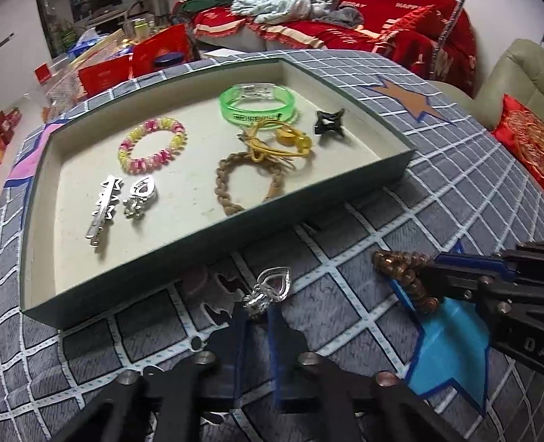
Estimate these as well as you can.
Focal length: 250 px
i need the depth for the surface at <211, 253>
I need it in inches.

5.2

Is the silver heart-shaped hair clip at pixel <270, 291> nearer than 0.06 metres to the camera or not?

Nope

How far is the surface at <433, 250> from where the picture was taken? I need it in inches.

6.1

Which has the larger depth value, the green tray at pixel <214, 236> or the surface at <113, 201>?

surface at <113, 201>

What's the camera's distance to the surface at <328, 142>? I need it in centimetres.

21.0

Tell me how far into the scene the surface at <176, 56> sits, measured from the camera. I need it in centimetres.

54.3

